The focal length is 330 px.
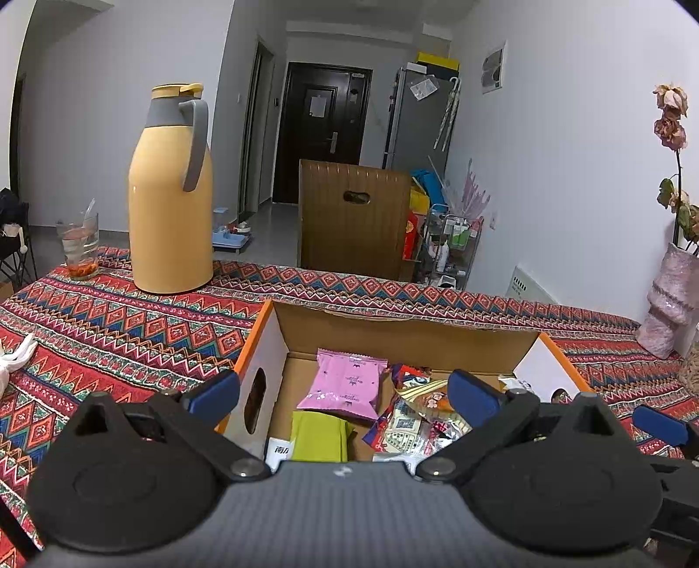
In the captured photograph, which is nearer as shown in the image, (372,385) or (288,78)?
(372,385)

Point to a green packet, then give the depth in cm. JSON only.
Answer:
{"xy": [321, 437], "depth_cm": 22.0}

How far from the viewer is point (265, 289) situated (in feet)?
1.656

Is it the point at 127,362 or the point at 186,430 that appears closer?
the point at 186,430

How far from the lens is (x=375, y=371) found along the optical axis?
0.328 m

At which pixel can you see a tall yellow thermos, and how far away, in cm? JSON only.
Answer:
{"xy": [170, 209], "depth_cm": 39.6}

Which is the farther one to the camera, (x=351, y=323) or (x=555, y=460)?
(x=351, y=323)

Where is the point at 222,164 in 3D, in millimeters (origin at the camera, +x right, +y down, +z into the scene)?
(-1092, -1141, 2618)

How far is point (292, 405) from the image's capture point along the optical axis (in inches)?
11.70

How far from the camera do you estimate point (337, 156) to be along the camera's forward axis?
14.541 feet

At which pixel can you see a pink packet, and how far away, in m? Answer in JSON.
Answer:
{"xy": [345, 384], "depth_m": 0.304}

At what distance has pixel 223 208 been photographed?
289.8 cm

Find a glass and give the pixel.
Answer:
(81,247)

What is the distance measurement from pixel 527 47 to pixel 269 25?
2864 mm

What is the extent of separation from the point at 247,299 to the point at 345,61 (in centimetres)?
458.5

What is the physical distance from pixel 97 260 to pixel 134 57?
2.778 metres

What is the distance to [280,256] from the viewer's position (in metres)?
2.703

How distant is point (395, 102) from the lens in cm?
254.5

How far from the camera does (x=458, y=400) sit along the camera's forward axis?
127 millimetres

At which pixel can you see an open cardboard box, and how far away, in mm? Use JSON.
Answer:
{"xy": [406, 336], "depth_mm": 350}

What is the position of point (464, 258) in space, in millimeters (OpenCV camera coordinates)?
(781, -218, 2027)

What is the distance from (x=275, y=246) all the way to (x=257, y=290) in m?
2.505
